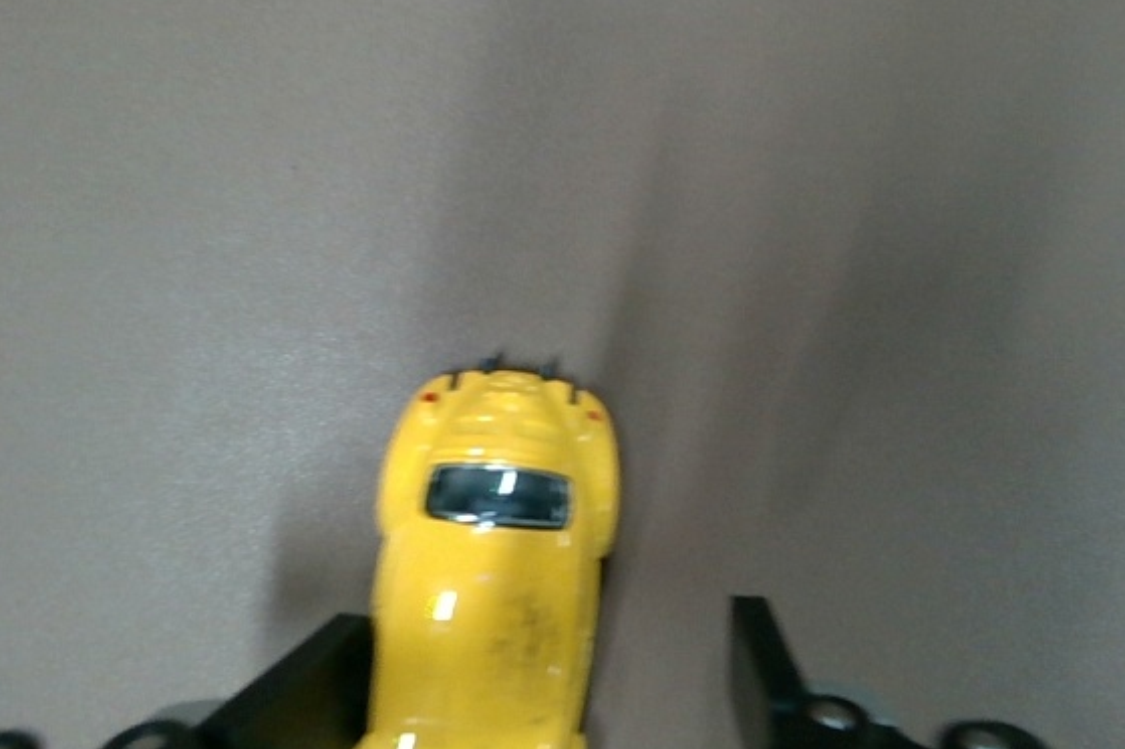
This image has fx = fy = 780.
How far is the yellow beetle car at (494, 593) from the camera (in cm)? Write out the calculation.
Actual span: about 4.1 cm
Endpoints: (377, 580), (597, 606)
Span in the image = sqrt((597 - 377)^2 + (606 - 580)^2) = 222 px
Depth = focal length * actual span / span in the image = 780 * 4.1 / 222 = 14.4 cm
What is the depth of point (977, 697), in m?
0.180
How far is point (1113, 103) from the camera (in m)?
0.181
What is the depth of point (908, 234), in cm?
17.8
